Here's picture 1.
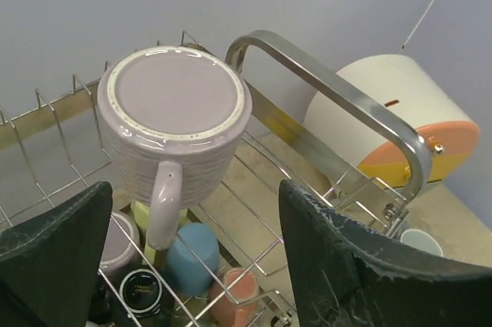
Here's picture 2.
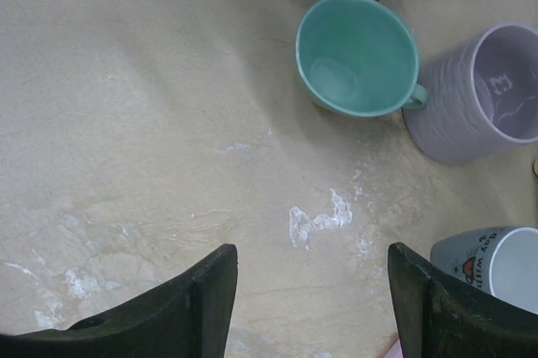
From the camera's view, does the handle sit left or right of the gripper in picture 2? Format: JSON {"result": "right"}
